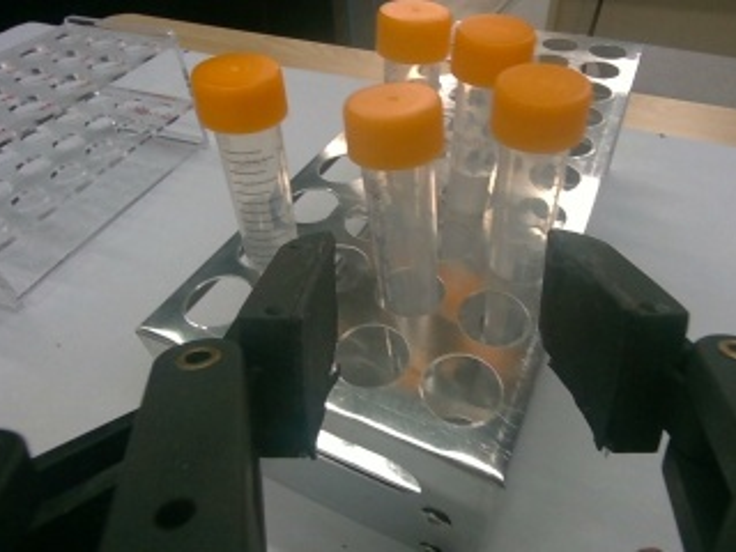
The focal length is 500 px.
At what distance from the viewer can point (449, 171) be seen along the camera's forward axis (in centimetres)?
15.4

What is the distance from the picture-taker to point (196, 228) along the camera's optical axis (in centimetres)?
28.2

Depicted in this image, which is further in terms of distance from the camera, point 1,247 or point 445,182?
point 1,247

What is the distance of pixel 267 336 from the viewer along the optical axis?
0.08m

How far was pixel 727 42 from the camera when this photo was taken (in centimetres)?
117.6

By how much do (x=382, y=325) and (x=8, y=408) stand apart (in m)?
0.17

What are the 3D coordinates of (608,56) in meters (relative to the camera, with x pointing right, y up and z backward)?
(0.119, 0.109, -0.238)

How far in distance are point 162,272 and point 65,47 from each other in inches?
5.80

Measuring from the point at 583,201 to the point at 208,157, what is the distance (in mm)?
249

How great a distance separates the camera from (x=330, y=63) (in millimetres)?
472

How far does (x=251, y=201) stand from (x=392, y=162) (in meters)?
0.05

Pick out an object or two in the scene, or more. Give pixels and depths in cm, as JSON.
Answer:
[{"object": "shiny perforated metal rack", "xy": [401, 389], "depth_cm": 11.7}]

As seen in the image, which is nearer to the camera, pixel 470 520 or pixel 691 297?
pixel 470 520

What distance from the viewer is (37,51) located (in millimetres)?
295

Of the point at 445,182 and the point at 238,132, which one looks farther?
the point at 445,182

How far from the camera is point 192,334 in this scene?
0.442 ft

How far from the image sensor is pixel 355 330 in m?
0.13

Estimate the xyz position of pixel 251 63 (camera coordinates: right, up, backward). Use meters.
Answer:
(-0.027, 0.050, -0.119)
